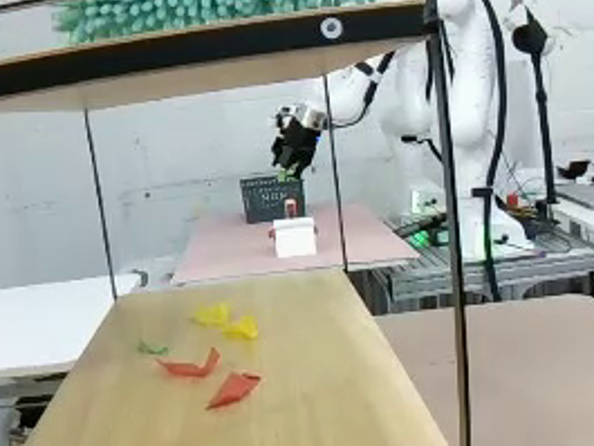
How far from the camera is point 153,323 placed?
576 millimetres

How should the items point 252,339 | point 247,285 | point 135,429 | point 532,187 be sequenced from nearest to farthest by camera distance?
point 135,429
point 252,339
point 247,285
point 532,187

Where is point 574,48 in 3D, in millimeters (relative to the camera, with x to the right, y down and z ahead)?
(1406, -877, 3864)

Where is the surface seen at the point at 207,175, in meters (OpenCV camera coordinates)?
(-0.403, -0.216, 3.691)

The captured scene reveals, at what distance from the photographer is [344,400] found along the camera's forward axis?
1.315ft

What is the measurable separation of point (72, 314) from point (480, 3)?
1.277m

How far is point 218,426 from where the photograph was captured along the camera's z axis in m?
0.378

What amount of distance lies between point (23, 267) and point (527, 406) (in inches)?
121.84

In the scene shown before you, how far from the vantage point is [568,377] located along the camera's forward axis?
2.702ft

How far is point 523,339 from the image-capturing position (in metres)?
0.965

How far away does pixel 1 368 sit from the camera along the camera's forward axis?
1.075 m

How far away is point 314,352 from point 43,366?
2.315 feet

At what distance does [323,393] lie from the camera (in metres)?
0.412

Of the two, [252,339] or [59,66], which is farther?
[252,339]

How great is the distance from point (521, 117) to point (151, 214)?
1681 millimetres

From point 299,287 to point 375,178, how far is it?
108.19 inches

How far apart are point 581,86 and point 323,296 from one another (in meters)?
3.651

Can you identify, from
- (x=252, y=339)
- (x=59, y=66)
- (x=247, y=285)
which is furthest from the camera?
(x=247, y=285)

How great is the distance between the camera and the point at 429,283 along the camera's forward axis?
206.6 cm

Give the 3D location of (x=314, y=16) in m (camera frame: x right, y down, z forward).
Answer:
(0.008, -0.072, 0.281)

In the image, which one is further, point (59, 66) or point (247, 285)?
point (247, 285)

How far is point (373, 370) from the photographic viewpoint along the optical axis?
43.6 cm

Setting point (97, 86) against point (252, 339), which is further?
point (252, 339)
